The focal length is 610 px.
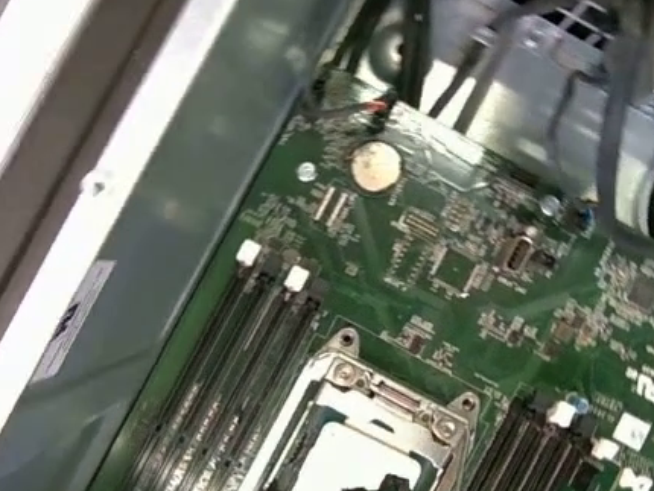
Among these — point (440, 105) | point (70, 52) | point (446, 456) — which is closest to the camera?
point (70, 52)

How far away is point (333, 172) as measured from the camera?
0.814 ft

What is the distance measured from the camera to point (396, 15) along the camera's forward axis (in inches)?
10.60

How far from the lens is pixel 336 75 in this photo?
0.250 meters

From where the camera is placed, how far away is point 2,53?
10.64 inches

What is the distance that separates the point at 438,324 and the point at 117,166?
17.6 centimetres

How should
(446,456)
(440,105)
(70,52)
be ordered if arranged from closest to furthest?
(70,52), (446,456), (440,105)

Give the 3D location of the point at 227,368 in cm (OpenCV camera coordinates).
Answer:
(-4.0, 4.9, 23.9)

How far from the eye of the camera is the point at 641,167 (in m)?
0.265

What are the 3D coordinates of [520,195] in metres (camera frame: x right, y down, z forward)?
(0.080, -0.021, 0.249)

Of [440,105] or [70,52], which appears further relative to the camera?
[440,105]

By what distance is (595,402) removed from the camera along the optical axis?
0.801 feet

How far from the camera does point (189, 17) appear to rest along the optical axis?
0.095m

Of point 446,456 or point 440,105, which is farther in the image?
point 440,105

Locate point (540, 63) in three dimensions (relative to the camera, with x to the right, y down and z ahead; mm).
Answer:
(94, -81, 268)

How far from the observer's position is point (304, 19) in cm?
20.2

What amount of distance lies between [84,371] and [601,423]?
201 millimetres

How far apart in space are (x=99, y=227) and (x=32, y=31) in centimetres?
22.2

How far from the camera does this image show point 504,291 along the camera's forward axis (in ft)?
0.809

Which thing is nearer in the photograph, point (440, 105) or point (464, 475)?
point (464, 475)

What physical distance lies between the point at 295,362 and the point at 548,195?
0.408ft

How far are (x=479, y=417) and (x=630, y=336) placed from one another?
0.235 feet

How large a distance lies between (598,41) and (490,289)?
0.115 meters
